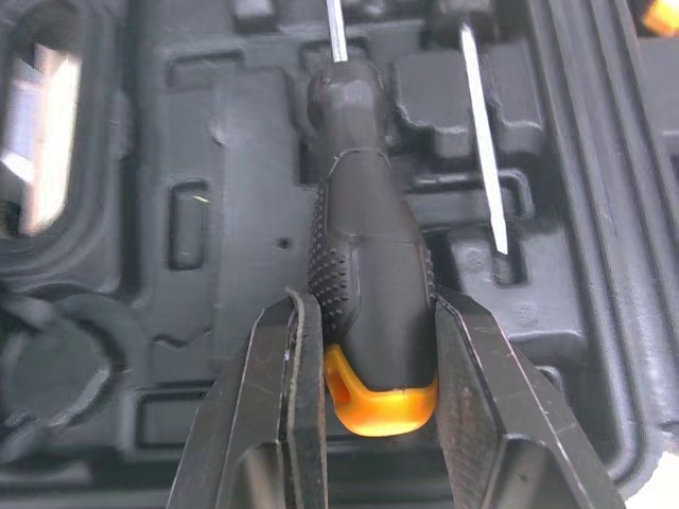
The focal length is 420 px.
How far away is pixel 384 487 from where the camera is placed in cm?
10.0

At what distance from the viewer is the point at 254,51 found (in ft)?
0.471

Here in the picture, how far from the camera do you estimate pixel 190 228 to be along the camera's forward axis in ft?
0.422

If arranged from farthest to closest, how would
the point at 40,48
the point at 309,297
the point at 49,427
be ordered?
1. the point at 40,48
2. the point at 49,427
3. the point at 309,297

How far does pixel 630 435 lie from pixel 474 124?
0.089 meters

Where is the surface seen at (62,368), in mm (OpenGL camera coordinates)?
(-76, -32, -113)

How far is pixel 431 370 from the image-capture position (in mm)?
81

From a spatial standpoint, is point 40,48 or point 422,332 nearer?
point 422,332

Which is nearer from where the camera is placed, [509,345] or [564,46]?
[509,345]

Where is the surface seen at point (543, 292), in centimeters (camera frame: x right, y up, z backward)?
(5.4, -1.0, -10.8)

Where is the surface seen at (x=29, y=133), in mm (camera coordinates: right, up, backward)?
(-104, 40, -139)

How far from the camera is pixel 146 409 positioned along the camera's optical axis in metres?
0.115

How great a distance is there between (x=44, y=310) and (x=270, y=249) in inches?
2.71

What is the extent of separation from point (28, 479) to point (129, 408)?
0.028 m

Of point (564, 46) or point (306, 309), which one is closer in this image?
point (306, 309)

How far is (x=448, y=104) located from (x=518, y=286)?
5.7 centimetres

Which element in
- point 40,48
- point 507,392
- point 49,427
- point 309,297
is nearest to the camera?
point 507,392

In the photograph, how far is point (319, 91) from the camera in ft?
0.339

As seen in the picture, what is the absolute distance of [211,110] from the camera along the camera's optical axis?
0.139m

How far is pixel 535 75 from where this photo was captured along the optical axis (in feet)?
0.398

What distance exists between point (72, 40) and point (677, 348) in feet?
0.687

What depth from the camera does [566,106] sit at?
0.381 ft

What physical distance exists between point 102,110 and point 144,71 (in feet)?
0.077
